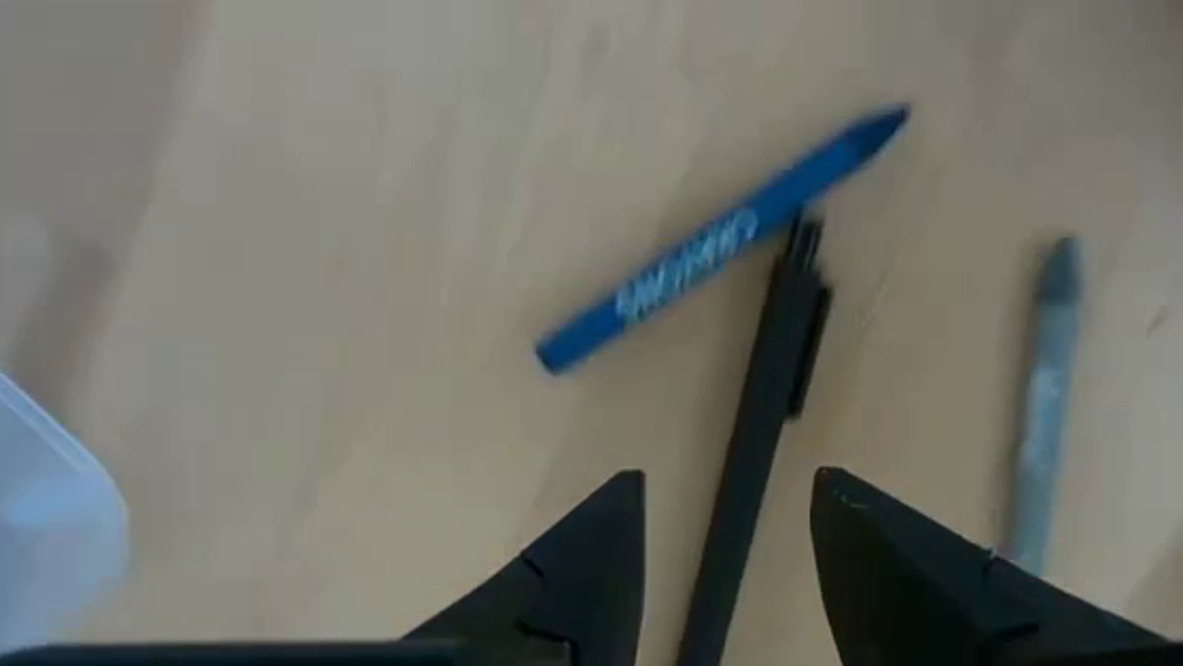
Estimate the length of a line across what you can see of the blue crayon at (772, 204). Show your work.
True span ≈ 8.9 cm
Edges: (543, 366), (907, 110)
Span in pixels = √((907 − 543)² + (366 − 110)²) = 445 px
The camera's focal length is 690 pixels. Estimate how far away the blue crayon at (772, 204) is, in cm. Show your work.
Distance = focal length × true span ÷ span in pixels = 690 × 8.9 ÷ 445 = 13.8 cm
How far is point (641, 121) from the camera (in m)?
0.133
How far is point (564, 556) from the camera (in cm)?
7.5
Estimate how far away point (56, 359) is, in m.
0.136
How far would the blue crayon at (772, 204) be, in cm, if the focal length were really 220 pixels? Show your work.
Distance = focal length × true span ÷ span in pixels = 220 × 8.9 ÷ 445 = 4.4 cm
